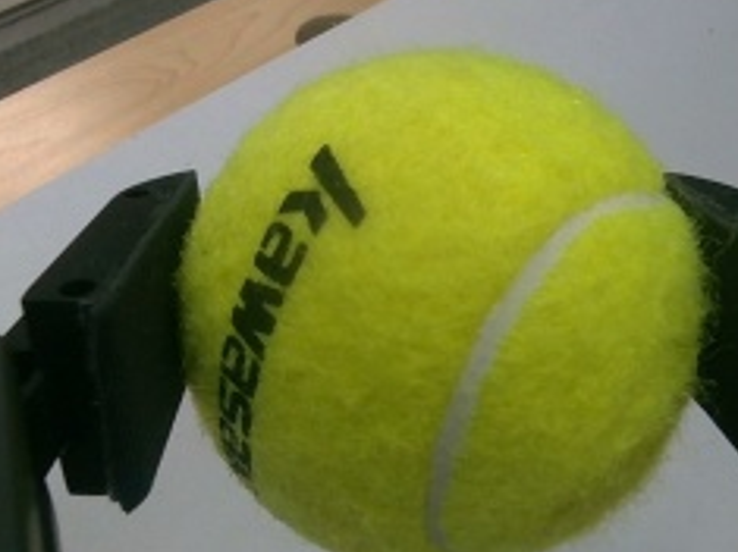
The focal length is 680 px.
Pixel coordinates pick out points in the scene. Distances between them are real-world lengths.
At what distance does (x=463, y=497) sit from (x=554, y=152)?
0.041 m

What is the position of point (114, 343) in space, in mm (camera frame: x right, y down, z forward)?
(-29, 8, 77)

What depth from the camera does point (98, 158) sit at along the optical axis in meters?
0.314

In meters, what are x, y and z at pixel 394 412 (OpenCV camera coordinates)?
(0.003, 0.015, 0.074)

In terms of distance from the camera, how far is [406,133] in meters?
0.077

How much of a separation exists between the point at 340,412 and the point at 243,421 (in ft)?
0.048

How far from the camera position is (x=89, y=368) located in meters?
0.076

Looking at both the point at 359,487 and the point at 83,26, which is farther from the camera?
the point at 83,26

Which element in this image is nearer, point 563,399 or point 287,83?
point 563,399

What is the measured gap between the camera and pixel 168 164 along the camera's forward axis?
0.311 meters

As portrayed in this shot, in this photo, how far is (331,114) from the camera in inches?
3.18

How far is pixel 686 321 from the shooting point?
8.3cm

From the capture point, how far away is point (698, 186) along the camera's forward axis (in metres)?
0.103

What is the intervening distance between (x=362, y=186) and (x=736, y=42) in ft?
1.285

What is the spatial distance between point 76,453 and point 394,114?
5.5 centimetres

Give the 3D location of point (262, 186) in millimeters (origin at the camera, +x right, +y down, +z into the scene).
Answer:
(-13, -11, 81)

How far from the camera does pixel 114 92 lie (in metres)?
0.377

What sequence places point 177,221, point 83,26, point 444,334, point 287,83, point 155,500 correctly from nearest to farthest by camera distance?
point 444,334, point 177,221, point 155,500, point 287,83, point 83,26

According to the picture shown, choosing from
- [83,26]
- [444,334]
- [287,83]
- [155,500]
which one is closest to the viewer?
[444,334]

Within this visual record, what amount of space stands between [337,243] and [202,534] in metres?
0.163

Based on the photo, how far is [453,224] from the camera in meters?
0.072

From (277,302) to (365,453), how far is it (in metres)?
0.020

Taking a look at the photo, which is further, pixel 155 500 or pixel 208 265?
pixel 155 500
